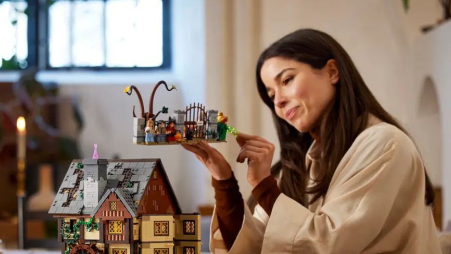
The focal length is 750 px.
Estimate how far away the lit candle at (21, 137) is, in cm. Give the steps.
Opposite edges: (21, 116), (21, 158)
Physical size ≈ 28.5 cm
Size in the image = 158 - 116 = 42 px
Distance from the camera = focal length * physical size / size in the image = 750 * 28.5 / 42 = 508.9 cm
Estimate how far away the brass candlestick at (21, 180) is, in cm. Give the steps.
Opposite edges: (21, 160), (21, 196)
Physical size ≈ 24.4 cm
Size in the image = 196 - 160 = 36 px
Distance from the camera = focal length * physical size / size in the image = 750 * 24.4 / 36 = 508.3 cm
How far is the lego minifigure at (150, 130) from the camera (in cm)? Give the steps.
Opposite edges: (150, 118), (149, 143)
Physical size ≈ 6.4 cm
Size in the image = sqrt((150 - 149)^2 + (143 - 118)^2) = 25 px
Distance from the camera = focal length * physical size / size in the image = 750 * 6.4 / 25 = 192.0 cm
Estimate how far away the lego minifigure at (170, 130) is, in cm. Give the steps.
Opposite edges: (169, 120), (171, 141)
Physical size ≈ 5.5 cm
Size in the image = sqrt((171 - 169)^2 + (141 - 120)^2) = 21 px
Distance from the camera = focal length * physical size / size in the image = 750 * 5.5 / 21 = 196.4 cm
